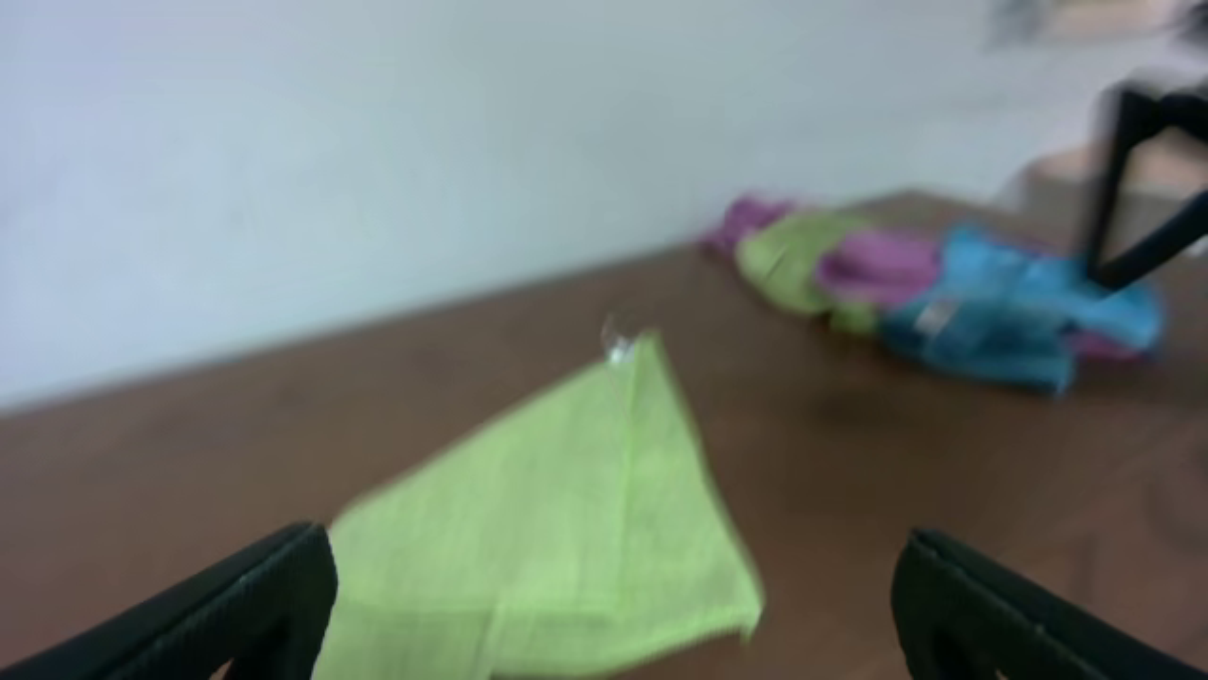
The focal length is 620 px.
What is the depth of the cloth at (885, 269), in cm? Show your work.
Real span ~ 10.9 cm
Endpoints: (823, 256), (935, 280)
Span in pixels = sqrt((935 - 823)**2 + (280 - 256)**2) = 115 px
Distance from the camera = focal length * real span / span in pixels = 620 * 10.9 / 115 = 58.8 cm
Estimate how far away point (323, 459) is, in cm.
42.7
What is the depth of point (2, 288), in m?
0.485
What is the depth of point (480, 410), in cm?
48.1
